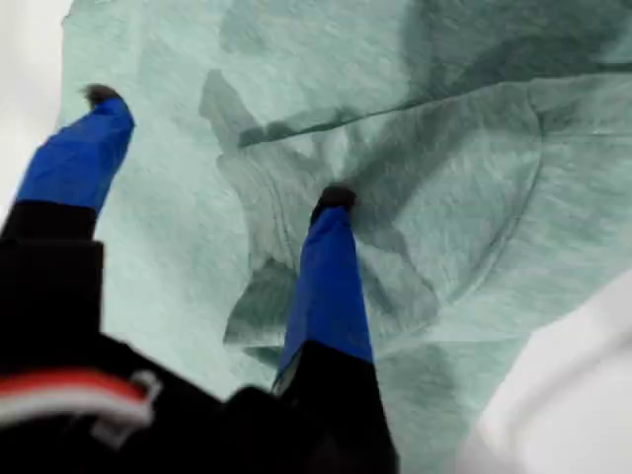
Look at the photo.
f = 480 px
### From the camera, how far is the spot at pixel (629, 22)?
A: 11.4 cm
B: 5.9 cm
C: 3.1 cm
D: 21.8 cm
A

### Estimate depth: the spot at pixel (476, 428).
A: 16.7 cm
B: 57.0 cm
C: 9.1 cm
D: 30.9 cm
A

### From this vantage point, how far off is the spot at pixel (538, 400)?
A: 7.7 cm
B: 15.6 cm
B

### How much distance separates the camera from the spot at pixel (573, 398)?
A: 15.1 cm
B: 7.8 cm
A

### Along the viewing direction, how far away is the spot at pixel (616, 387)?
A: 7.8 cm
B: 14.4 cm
B

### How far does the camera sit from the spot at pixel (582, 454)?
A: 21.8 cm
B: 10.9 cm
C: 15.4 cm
C

